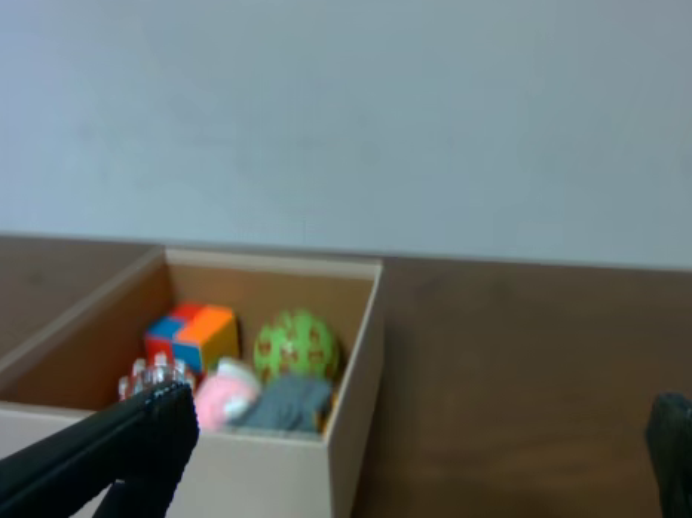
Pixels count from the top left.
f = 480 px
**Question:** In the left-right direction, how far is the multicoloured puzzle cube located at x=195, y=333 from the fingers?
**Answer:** Approximately 0.169m left.

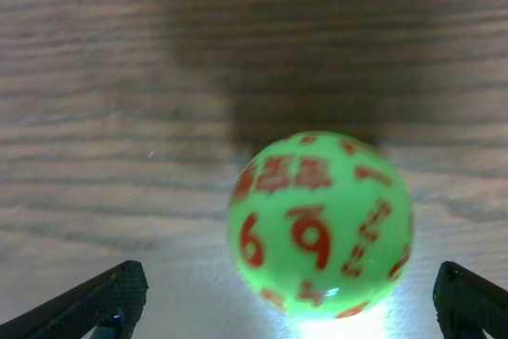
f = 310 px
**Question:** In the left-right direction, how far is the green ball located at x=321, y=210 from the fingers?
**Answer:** Approximately 0.011m right.

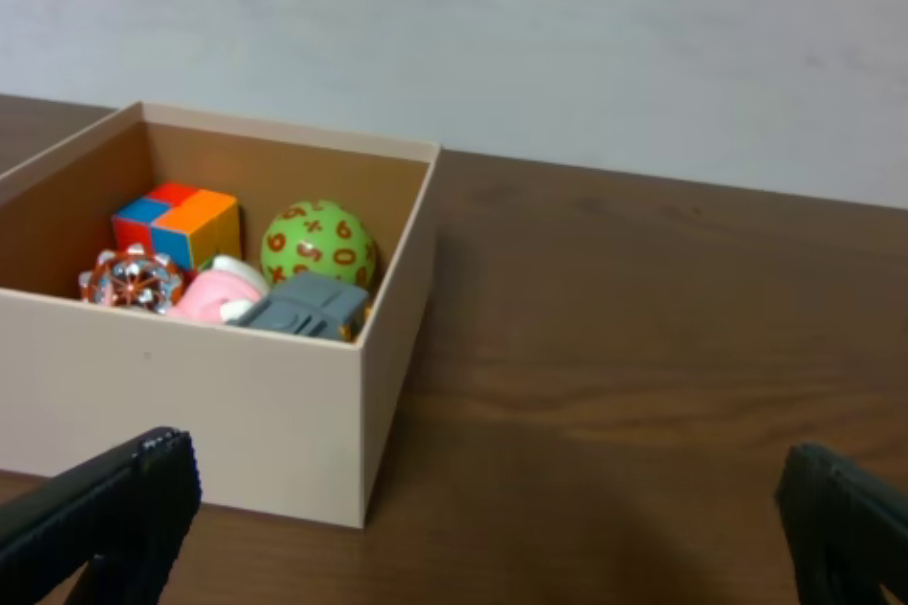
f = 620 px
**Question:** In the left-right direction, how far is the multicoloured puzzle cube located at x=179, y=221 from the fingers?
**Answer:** Approximately 0.171m left.

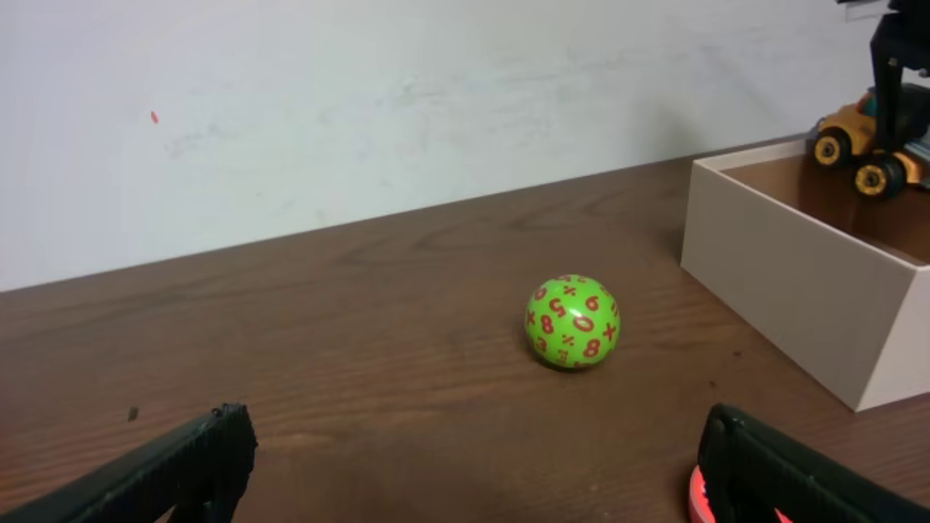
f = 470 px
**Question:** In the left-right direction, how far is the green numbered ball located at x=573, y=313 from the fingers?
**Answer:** Approximately 0.069m right.

